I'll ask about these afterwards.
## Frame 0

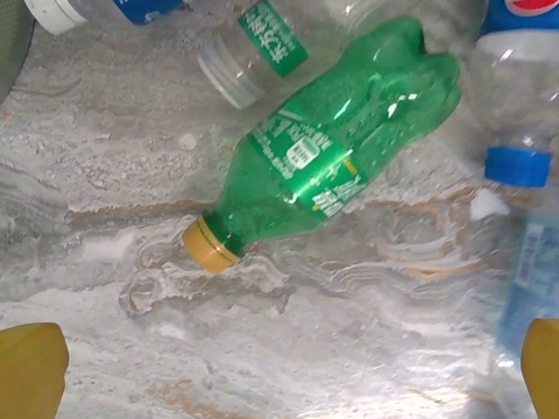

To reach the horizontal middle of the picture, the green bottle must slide left.
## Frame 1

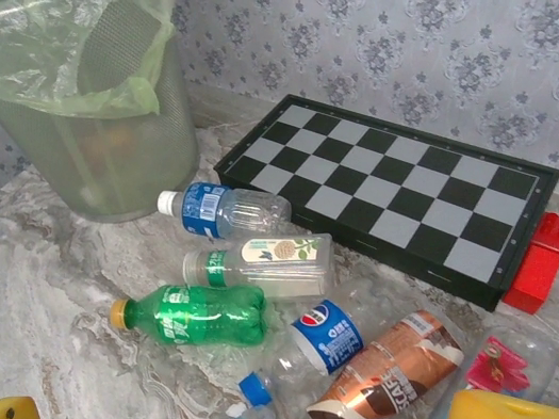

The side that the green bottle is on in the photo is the left.
